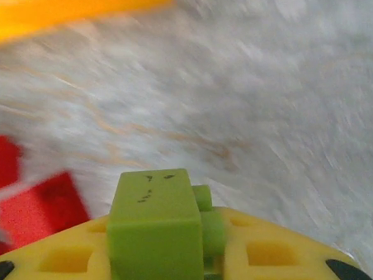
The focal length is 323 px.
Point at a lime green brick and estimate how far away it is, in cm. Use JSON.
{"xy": [153, 235], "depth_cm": 6.8}
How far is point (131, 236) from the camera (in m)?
0.07
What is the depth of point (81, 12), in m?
0.12
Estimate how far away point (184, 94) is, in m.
0.14
